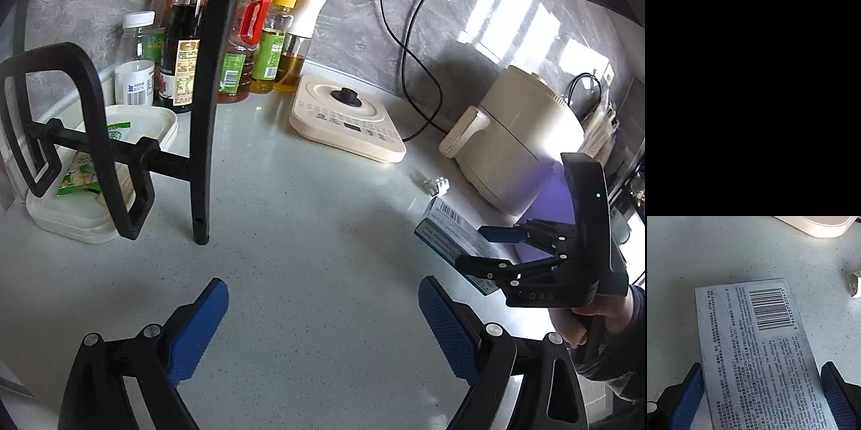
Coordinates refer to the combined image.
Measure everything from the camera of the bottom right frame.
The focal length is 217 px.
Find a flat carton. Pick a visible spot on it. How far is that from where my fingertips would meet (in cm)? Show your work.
Where the fingertips would meet: at (764, 368), depth ≈ 12.9 cm
Flat carton: at (758, 359), depth ≈ 11.5 cm
Ahead = object depth - fingertip depth = 11.5 - 12.9 = -1.4 cm
Right of the fingertips ≈ -0.3 cm
Down from the fingertips ≈ -0.9 cm
Straight-line distance = √(ahead² + right² + down²) = √((-1.4)² + (-0.3)² + (-0.9)²) = 1.7 cm
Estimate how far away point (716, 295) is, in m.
0.13
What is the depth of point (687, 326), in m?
0.17
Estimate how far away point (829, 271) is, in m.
0.21
